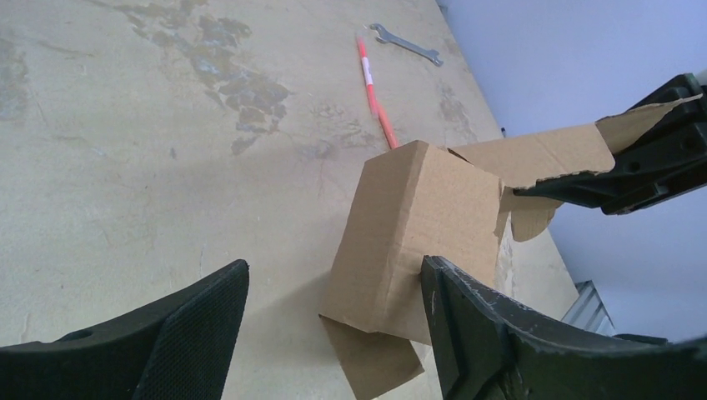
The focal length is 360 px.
Question: Should the TCP slide left or right to align with the paper box near (435, 200)?
Answer: right

Question: Along the approach direction, how far is the paper box near (435, 200) past the fingertips in centimeters? A rough figure will do.
Answer: 3

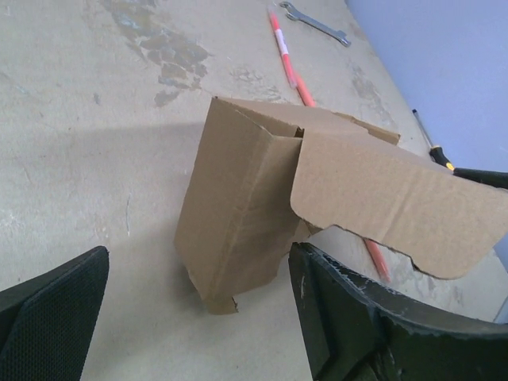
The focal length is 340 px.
Question: Should the TCP slide left or right to align with the paper box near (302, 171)?
Answer: right

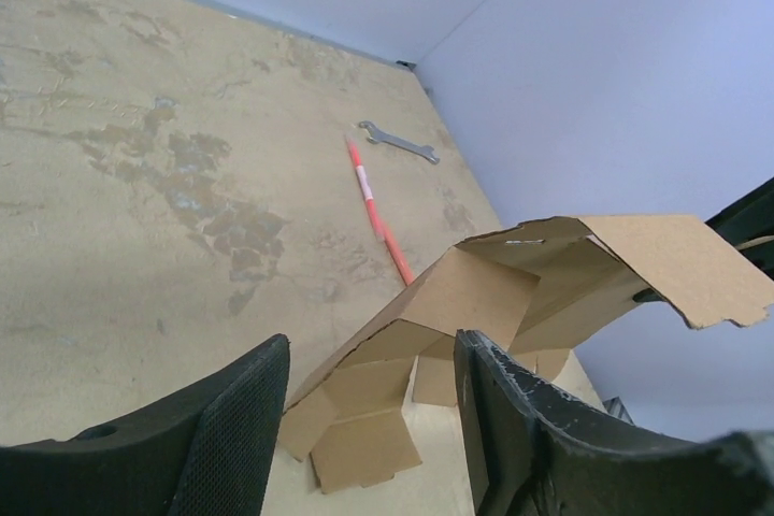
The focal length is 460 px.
Question: Should the TCP slide left or right to align with the paper box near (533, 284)?
Answer: right

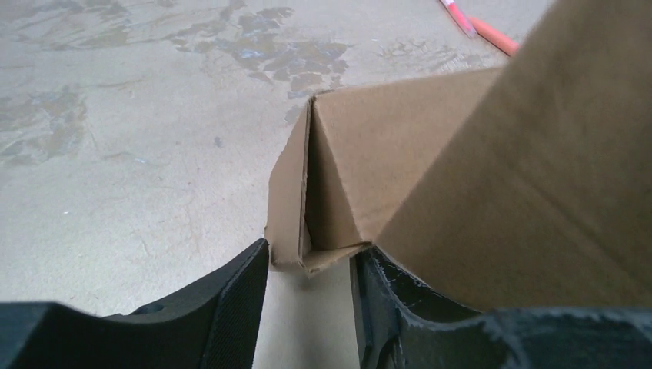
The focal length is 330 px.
Question: Should the TCP slide left or right to align with the red pen near (465, 23)?
Answer: right

